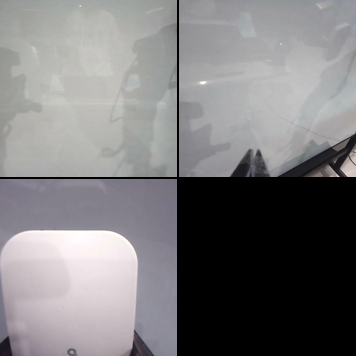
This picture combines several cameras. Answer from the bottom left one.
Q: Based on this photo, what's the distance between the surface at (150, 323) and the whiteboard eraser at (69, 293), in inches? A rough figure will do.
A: About 7 inches, straight-line.
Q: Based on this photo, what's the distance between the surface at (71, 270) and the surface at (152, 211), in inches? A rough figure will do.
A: About 6 inches, straight-line.
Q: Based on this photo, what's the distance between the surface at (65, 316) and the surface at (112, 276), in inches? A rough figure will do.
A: About 1 inch, straight-line.
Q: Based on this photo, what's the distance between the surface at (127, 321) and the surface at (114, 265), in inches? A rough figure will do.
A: About 1 inch, straight-line.
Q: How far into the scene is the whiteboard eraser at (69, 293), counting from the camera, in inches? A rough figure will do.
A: That's 3 inches.
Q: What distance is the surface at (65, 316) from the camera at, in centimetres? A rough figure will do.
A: I'd say 8 centimetres.
